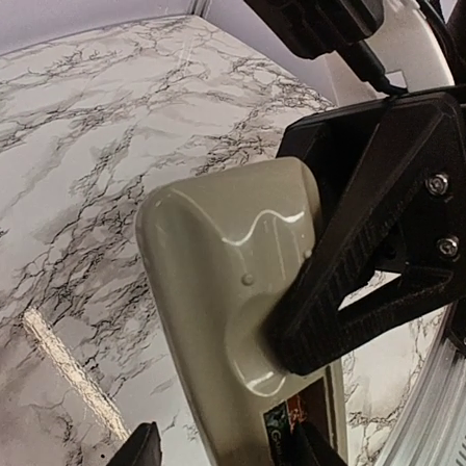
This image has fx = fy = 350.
- How should I move, left or right, to get my gripper in line with the green-and-orange labelled battery located at <282, 445>? Tell me briefly.
- Right, judging by the image.
- To aim at the remote located at <226, 270>, must I shift up or down in what my camera sees? Tell me briefly.
- Needs to go up.
